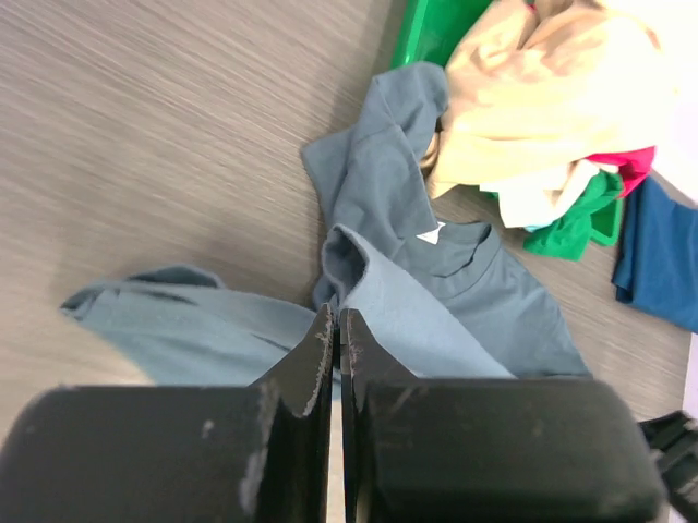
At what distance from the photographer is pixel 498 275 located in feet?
1.744

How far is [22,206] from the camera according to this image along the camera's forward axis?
0.319 metres

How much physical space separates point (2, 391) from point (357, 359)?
1.102ft

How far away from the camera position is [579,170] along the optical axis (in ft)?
1.370

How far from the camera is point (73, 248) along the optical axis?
0.332 meters

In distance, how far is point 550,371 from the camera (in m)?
0.555

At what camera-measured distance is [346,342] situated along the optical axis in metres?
0.109

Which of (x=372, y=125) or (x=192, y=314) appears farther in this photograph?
(x=372, y=125)

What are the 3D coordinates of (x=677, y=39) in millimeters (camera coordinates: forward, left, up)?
(519, -401, 275)

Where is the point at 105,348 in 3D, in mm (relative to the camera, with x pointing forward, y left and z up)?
(337, 195, -67)

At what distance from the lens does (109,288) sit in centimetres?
32.2

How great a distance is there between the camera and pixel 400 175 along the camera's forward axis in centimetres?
39.6

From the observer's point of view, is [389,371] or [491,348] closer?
[389,371]

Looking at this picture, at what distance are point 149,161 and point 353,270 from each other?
7.74 inches

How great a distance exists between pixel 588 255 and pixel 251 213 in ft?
1.648

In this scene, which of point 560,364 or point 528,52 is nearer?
point 528,52

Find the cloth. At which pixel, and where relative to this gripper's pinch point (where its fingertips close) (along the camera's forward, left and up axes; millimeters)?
[479, 294], offset (371, -161, -19)

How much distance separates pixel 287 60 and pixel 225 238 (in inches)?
7.55
